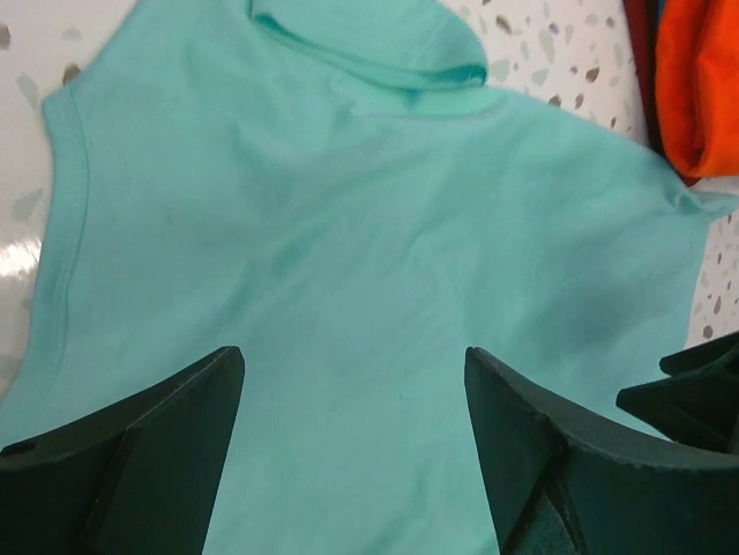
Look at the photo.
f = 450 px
The forward offset of the light teal cloth t-shirt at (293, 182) from the gripper's fingertips along the tool axis is six inches.
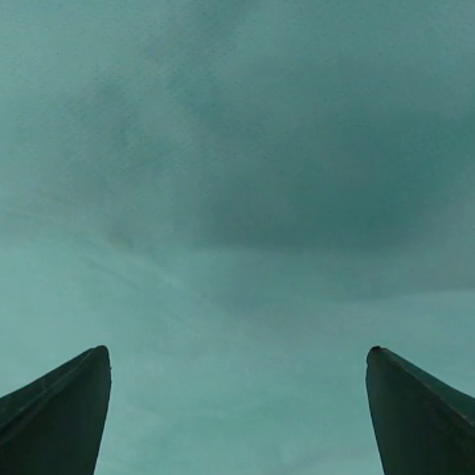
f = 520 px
The forward offset of the teal cloth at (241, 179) from the gripper's fingertips along the tool axis is two inches.
